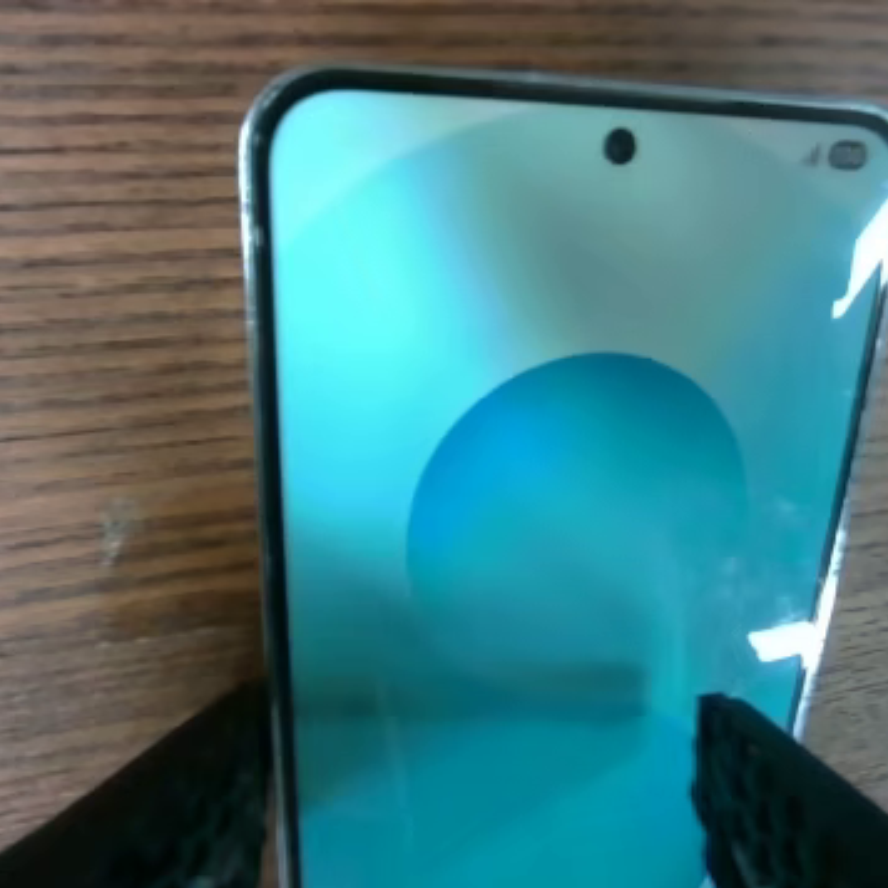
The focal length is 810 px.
Q1. How far in front of the tool tip does the phone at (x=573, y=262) sit along the tool axis, ignoring sideways offset?
A1. 0.009 m

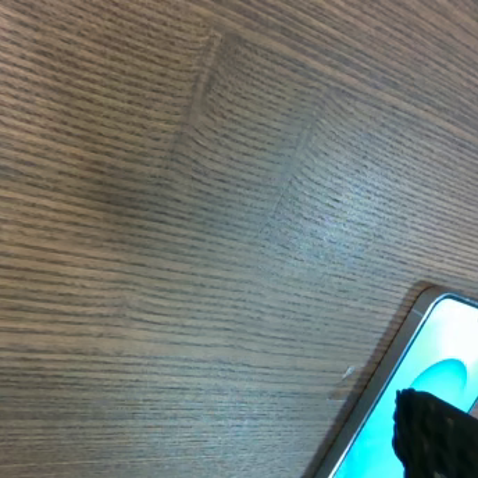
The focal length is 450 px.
Q2. How far in front of the tool tip does the phone sit along the tool axis, ignoring sideways offset?
A2. 0.084 m

